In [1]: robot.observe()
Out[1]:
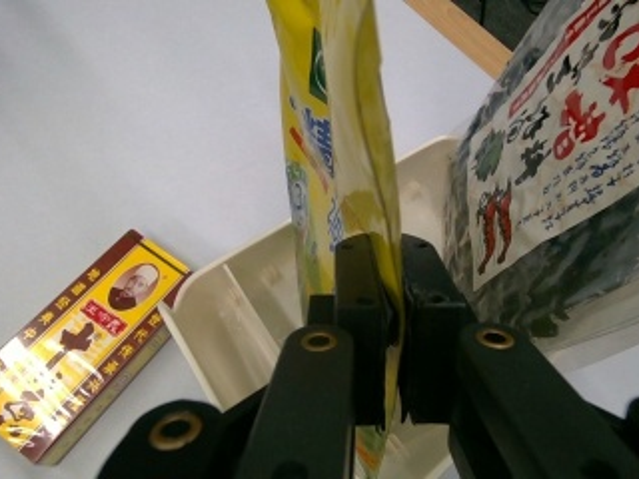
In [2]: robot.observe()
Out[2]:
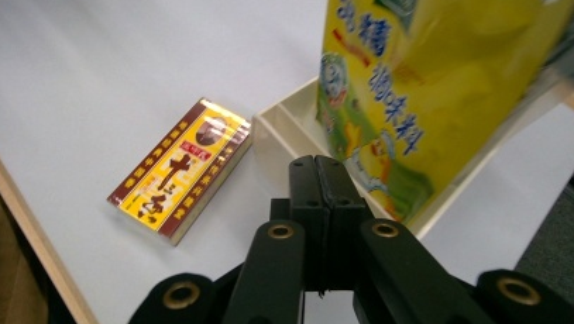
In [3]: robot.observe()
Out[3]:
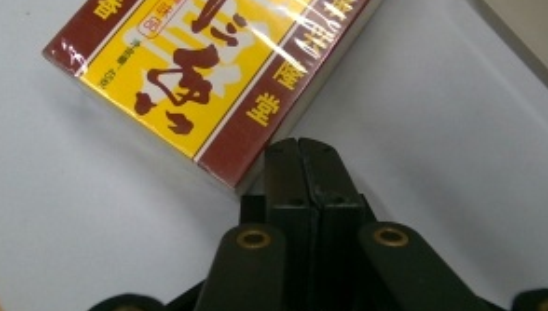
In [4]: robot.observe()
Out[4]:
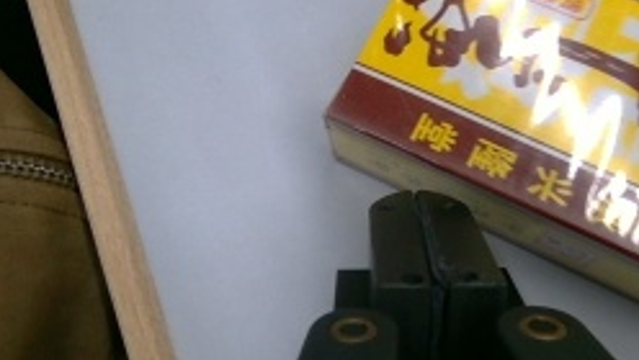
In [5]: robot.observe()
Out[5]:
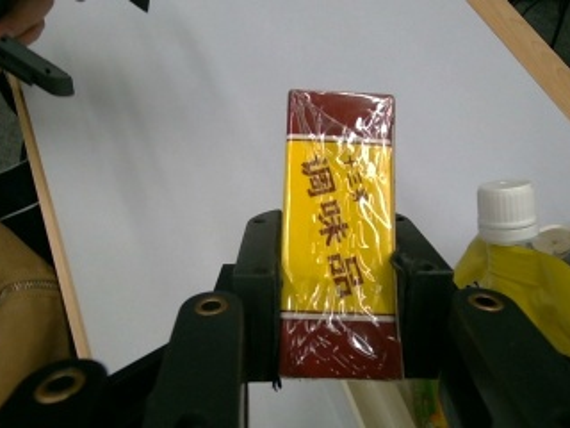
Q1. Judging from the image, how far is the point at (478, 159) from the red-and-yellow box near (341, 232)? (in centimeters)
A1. About 34.5 cm

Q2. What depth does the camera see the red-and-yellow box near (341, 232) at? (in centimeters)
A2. About 8.9 cm

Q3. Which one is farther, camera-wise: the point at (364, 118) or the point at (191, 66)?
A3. The point at (191, 66)

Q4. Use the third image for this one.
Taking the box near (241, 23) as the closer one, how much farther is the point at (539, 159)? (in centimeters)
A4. About 2.0 cm

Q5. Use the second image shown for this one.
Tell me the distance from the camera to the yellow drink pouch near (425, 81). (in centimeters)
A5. About 14.0 cm

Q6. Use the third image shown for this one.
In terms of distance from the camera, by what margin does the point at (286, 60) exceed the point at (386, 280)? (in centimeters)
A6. About 3.8 cm

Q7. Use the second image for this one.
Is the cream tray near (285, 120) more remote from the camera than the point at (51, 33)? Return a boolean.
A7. False

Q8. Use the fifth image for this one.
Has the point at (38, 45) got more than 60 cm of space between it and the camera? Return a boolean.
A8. False

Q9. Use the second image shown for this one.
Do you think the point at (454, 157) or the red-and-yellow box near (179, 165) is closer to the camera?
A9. The point at (454, 157)

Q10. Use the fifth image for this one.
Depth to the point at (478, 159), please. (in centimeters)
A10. About 37.9 cm

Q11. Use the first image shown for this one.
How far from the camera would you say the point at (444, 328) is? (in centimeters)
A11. About 7.6 cm

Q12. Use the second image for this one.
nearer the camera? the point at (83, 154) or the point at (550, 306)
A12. The point at (550, 306)

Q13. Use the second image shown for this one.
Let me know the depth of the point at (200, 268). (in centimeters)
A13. About 23.7 cm

